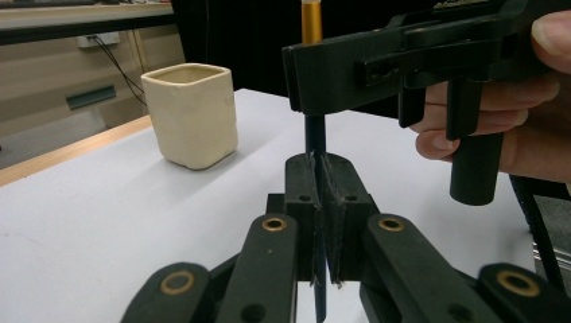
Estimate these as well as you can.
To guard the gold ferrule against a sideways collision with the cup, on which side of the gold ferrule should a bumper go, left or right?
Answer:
left
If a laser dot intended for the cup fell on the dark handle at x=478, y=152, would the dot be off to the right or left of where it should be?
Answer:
right
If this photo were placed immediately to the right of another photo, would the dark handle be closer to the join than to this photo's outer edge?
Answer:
no
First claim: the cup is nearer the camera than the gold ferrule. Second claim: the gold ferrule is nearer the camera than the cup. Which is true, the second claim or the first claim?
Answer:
the second claim
